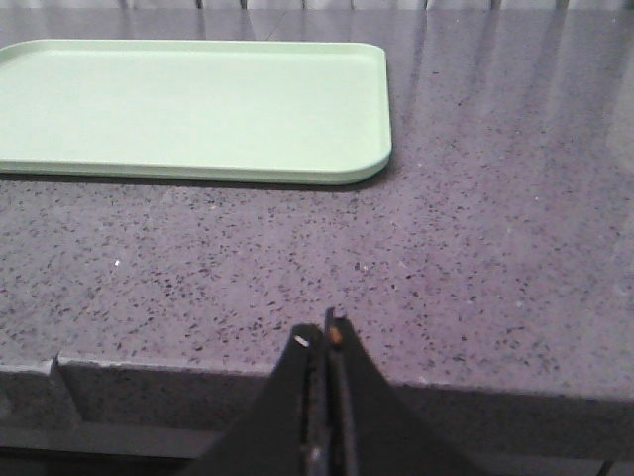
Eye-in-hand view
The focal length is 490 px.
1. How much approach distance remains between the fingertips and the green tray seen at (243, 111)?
about 277 mm
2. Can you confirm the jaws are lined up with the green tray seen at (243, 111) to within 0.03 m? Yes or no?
no
